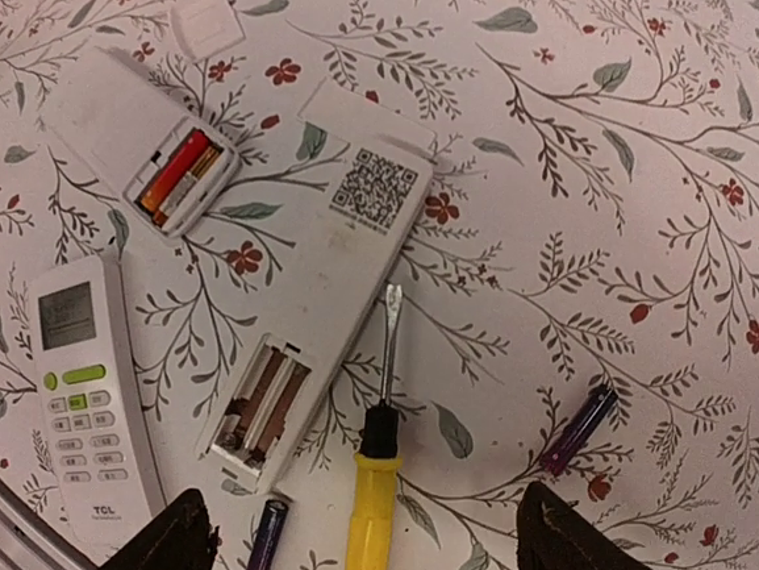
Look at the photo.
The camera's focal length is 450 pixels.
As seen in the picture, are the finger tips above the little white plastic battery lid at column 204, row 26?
no
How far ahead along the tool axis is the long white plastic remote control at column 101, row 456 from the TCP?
roughly 0.059 meters
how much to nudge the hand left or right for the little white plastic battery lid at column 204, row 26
0.086 meters left
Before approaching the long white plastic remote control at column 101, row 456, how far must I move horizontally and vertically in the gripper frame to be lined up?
0.116 meters left, then 0.056 meters down
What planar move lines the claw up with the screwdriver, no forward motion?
0.005 meters right, then 0.068 meters down
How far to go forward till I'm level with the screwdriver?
roughly 0.042 meters
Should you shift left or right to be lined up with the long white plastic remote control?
left
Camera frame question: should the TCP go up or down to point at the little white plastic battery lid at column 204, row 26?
up
